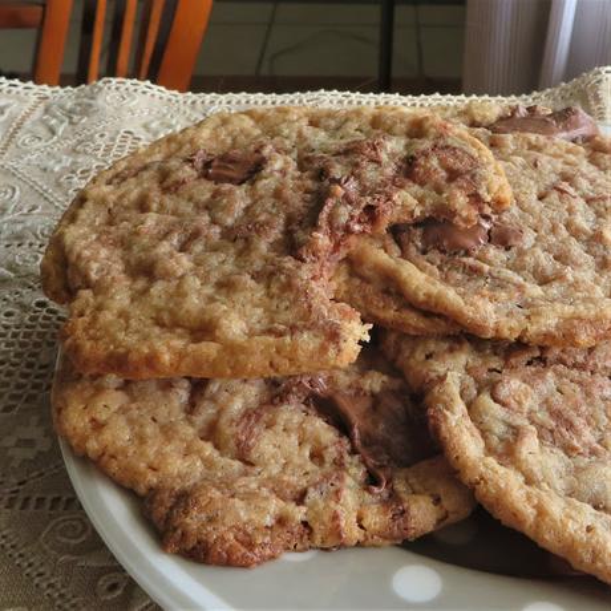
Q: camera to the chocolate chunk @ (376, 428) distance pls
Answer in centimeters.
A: About 28.7 cm
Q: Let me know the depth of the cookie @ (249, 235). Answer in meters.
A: About 0.302 m
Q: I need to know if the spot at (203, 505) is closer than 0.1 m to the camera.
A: No
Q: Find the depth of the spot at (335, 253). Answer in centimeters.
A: About 29.9 cm
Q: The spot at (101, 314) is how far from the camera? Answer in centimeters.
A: About 29.2 cm
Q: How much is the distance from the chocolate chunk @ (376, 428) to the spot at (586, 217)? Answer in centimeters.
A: About 7.2 cm
